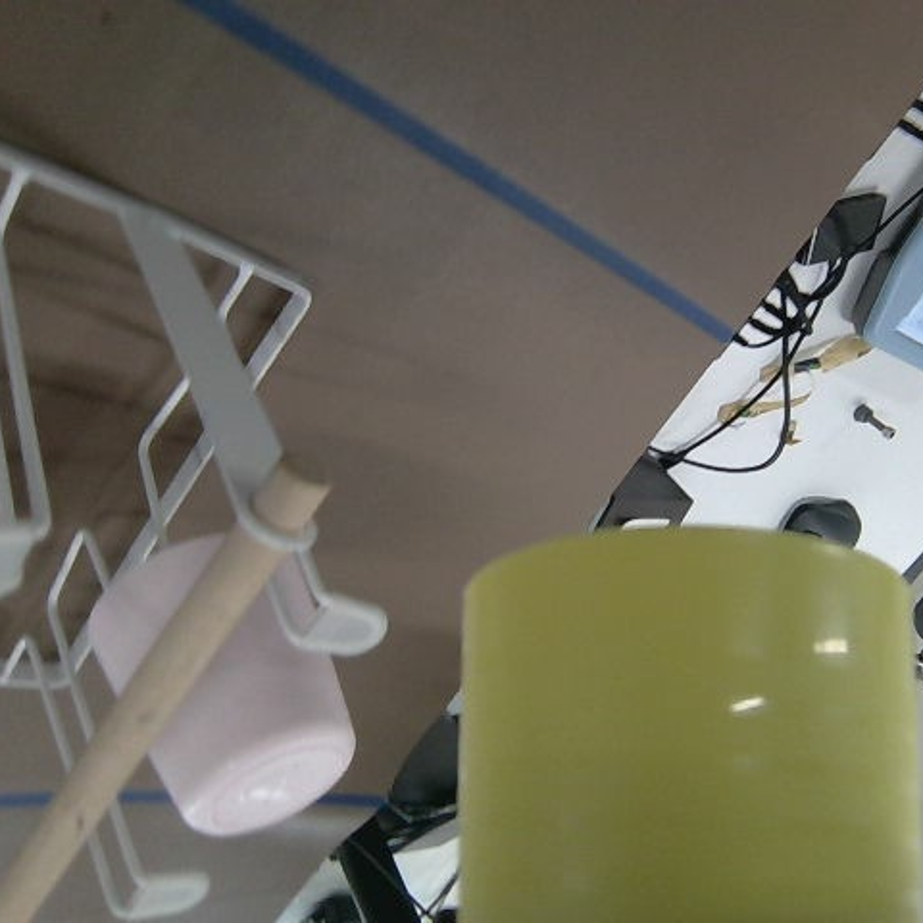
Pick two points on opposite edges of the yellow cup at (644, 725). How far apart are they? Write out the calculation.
Physical size ≈ 6.6 cm
Edge pixels: (462, 725), (914, 725)
Size in pixels = 914 − 462 = 452 px
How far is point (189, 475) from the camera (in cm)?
37.5
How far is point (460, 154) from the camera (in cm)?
36.4
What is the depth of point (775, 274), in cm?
50.4
